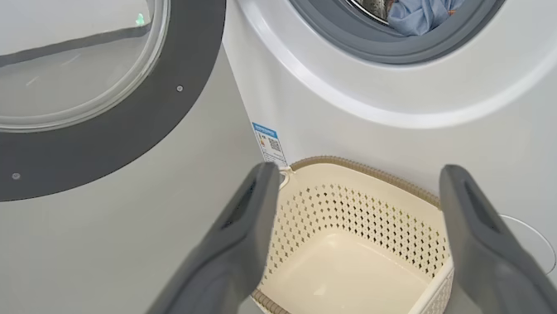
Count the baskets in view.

There is one basket.

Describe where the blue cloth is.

The blue cloth is inside the drum of the washing machine.

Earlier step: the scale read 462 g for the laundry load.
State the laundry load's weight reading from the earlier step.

462 g

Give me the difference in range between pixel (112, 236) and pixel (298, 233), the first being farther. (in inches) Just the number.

6.1

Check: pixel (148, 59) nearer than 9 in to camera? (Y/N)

N

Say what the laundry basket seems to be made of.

The basket seems to be made of plastic.

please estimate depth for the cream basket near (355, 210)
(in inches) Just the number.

24.7

